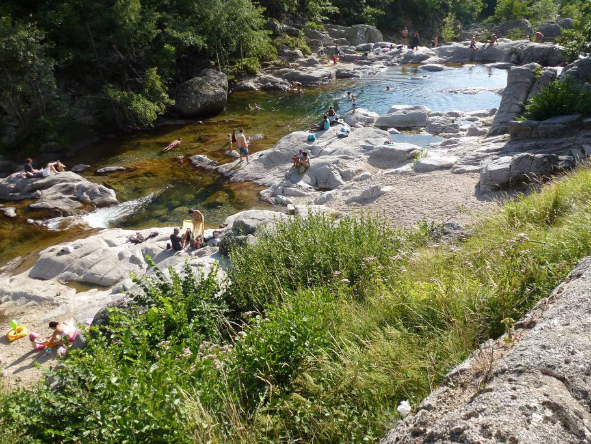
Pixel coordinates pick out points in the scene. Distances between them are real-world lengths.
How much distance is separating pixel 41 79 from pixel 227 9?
13837 millimetres

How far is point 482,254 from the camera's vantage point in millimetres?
5591

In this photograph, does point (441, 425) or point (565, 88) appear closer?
point (441, 425)

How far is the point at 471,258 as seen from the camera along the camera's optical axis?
5.59 metres

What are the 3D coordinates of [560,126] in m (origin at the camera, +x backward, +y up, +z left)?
(-14.04, 3.25, -9.03)

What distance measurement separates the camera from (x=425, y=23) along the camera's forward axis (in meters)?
55.1

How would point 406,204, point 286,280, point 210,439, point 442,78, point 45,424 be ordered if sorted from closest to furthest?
1. point 210,439
2. point 45,424
3. point 286,280
4. point 406,204
5. point 442,78

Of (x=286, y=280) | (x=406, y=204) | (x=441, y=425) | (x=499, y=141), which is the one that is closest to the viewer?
(x=441, y=425)

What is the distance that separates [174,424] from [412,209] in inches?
422

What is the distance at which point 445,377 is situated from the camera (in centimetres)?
296

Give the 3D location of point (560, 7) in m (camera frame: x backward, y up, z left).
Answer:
(-50.72, 26.40, -32.70)

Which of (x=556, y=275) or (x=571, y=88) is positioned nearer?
(x=556, y=275)

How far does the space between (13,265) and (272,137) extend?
14.3 m

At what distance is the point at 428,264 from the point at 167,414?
3955 millimetres

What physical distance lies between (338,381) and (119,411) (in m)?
1.92

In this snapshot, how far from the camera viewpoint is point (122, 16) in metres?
23.9

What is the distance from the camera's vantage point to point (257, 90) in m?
33.5

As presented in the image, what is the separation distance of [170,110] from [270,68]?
11880 mm

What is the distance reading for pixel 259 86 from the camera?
3389 cm

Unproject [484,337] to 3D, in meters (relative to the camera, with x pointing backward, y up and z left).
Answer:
(-3.81, -1.06, -1.75)

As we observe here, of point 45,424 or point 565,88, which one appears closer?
point 45,424

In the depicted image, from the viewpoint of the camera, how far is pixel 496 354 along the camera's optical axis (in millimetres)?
2866

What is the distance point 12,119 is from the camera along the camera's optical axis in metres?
23.7
